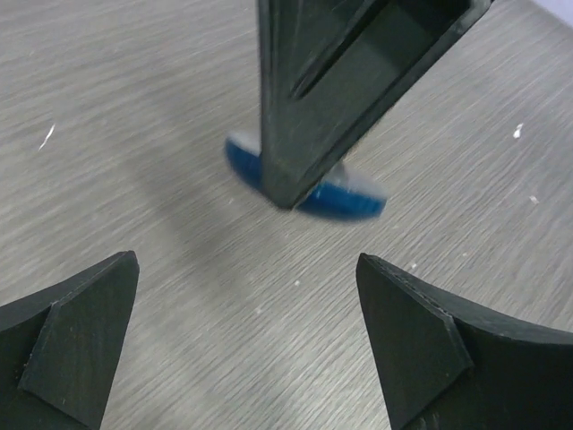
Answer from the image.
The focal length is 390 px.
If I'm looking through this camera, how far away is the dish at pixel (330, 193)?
13.9 cm
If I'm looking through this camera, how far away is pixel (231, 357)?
23.2 cm
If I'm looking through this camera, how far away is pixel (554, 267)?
33.8 cm
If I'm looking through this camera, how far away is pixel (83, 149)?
27.8 cm
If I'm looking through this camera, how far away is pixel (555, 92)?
48.2 cm
